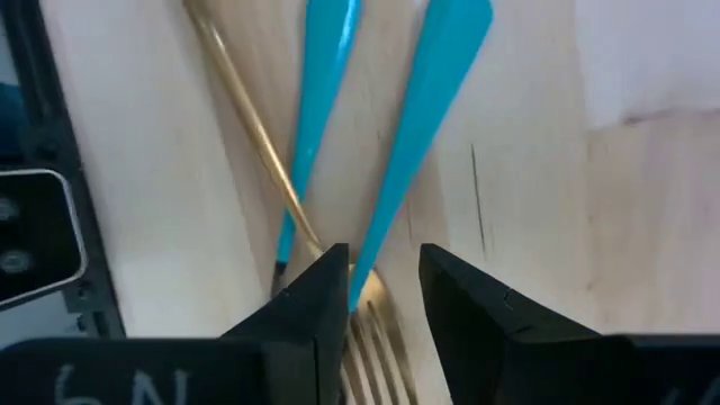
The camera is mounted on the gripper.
### Sweeping your eyes left to right across the picture, which one do you see second, the gold fork @ (253, 120) or the teal-handled fork @ (419, 124)?
the teal-handled fork

### If a strip of tape covers one side edge of the picture far enough to hide the teal-handled fork @ (419, 124) but not the gold fork @ (253, 120), which edge is it on: right or left?
right

